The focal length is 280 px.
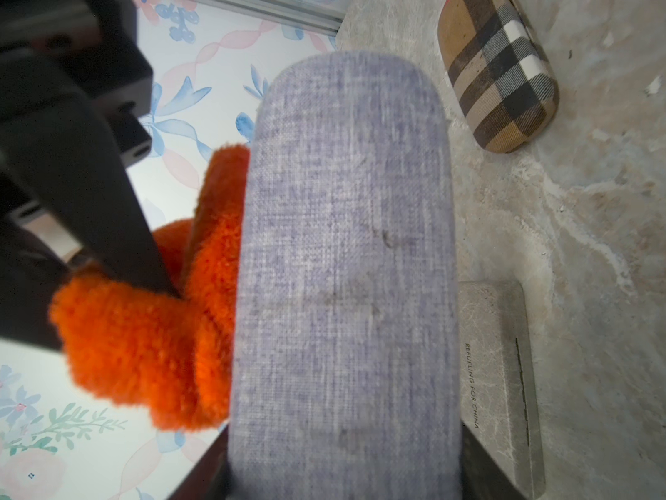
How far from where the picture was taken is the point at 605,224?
175 mm

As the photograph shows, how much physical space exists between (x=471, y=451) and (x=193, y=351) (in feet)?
0.264

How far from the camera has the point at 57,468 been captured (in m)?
0.533

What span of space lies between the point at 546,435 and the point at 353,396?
0.808 ft

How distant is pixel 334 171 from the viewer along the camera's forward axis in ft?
0.223

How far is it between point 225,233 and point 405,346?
5.8cm

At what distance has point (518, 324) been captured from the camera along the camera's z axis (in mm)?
216

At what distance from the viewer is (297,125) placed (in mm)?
71

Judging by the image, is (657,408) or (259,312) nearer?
(259,312)

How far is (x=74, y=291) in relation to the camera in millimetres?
69

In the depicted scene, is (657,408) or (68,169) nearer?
(68,169)

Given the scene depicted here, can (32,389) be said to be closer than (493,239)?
No

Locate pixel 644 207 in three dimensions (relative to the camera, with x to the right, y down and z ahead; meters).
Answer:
(0.183, -0.024, 0.157)

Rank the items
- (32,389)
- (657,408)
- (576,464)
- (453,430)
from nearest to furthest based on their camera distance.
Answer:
(453,430) → (657,408) → (576,464) → (32,389)

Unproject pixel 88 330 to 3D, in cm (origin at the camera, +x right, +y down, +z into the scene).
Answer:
(-5.6, 1.7, 6.7)

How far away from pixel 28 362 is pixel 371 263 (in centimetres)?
74.6

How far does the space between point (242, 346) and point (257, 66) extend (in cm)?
71.5

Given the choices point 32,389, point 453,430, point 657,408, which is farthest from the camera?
point 32,389

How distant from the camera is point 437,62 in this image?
32.7 centimetres

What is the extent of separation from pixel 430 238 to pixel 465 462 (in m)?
0.058

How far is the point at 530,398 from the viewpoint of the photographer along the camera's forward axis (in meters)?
0.211

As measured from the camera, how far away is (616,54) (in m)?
0.168

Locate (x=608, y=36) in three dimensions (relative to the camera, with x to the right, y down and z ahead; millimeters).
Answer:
(175, -127, 172)
